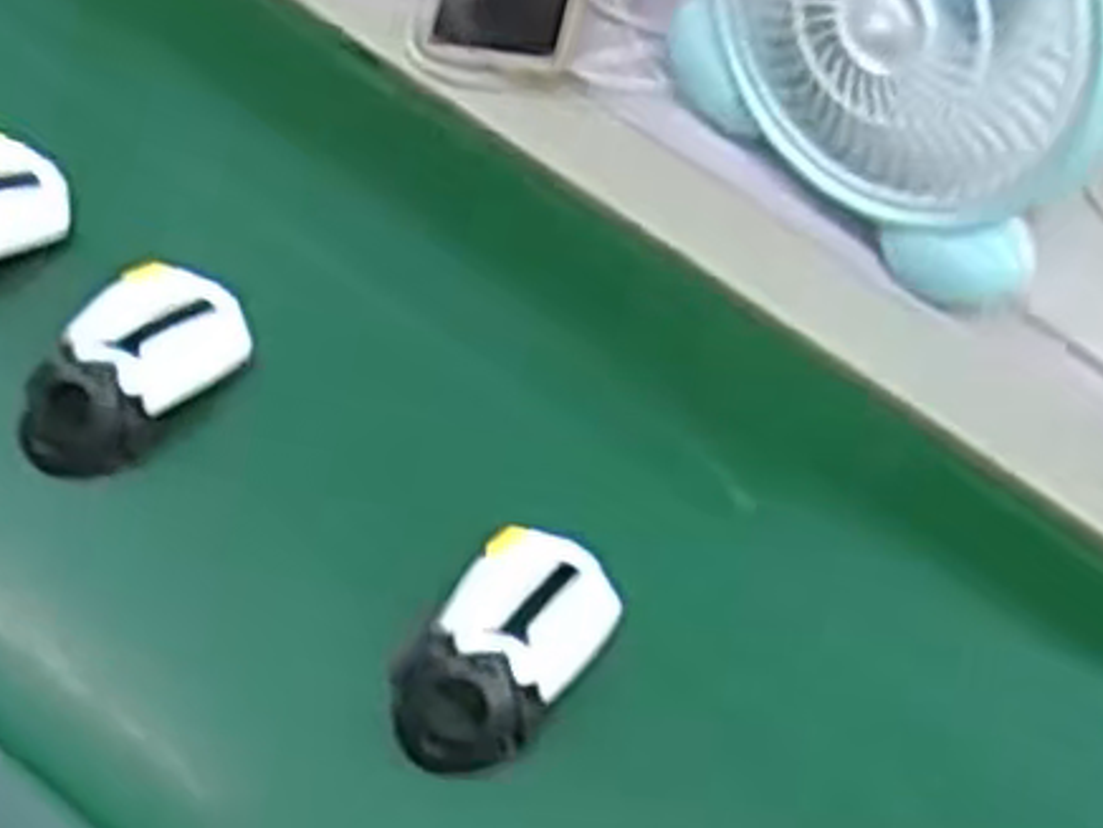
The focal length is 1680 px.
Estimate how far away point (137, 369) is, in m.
0.778
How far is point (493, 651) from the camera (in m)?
0.725
